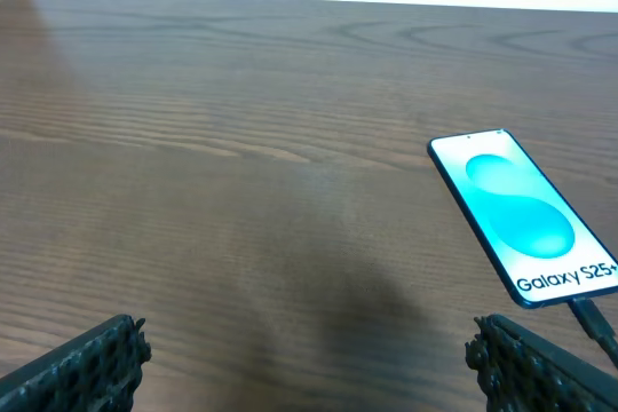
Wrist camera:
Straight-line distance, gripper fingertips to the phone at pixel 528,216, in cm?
23.3cm
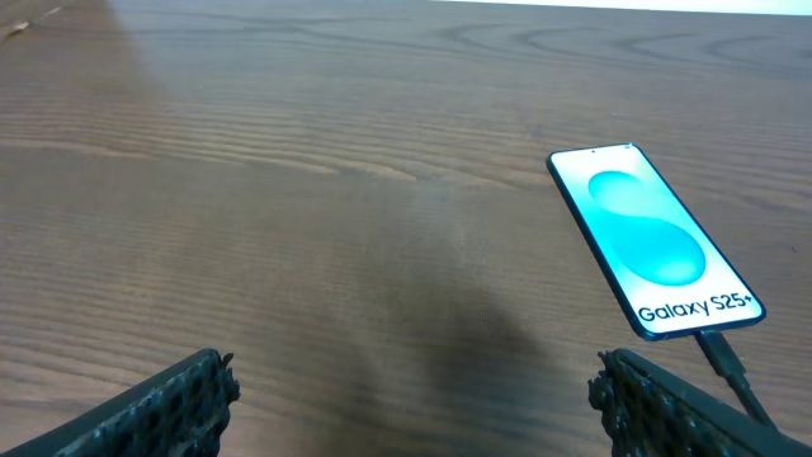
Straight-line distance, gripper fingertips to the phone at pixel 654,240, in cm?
23.4cm
